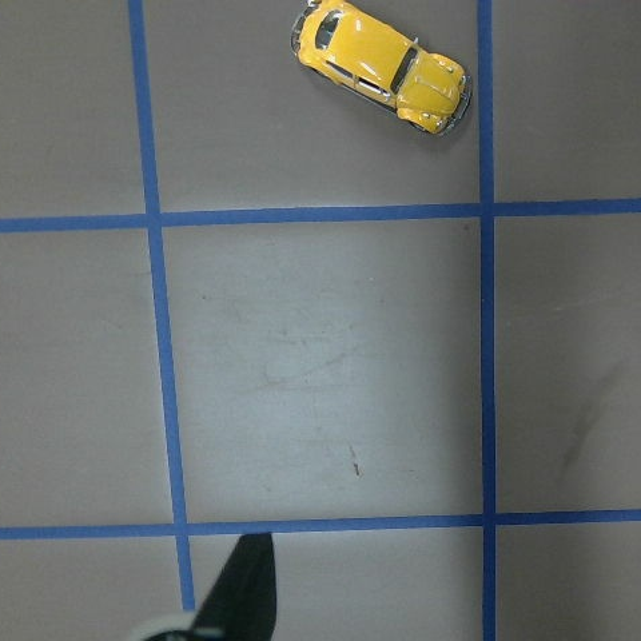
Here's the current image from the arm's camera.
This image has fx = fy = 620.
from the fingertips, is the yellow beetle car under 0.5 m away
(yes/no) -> yes
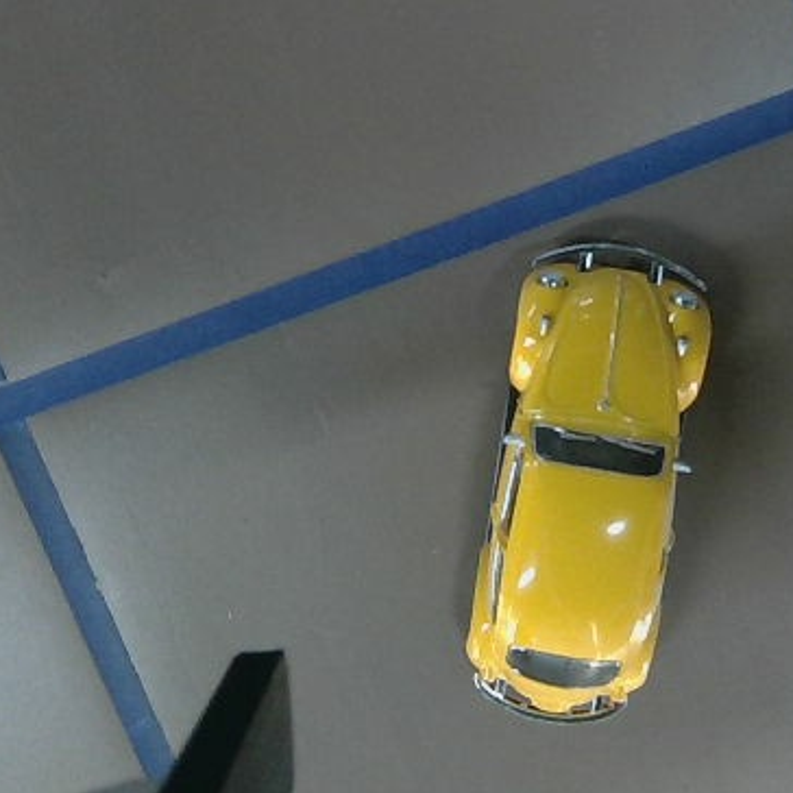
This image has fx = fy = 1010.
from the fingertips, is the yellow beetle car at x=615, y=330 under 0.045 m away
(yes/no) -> no
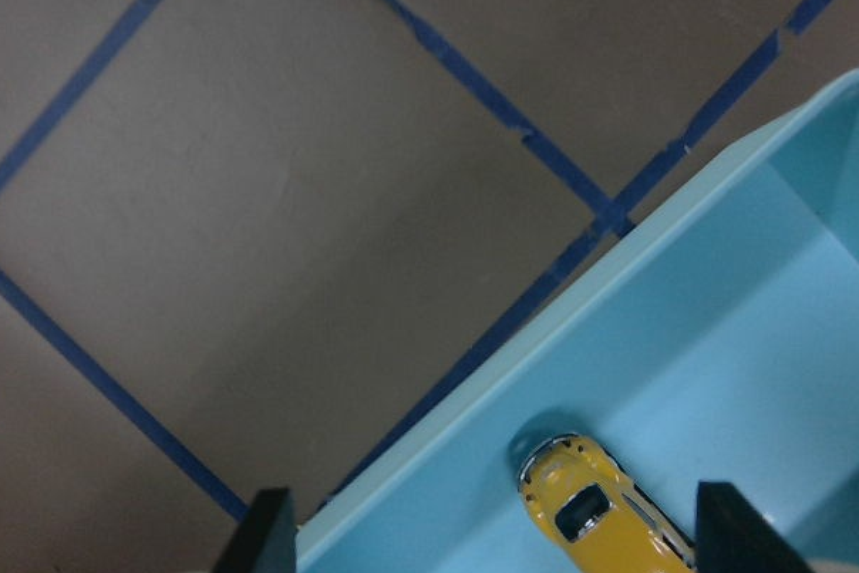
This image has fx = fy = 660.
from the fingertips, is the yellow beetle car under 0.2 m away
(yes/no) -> yes
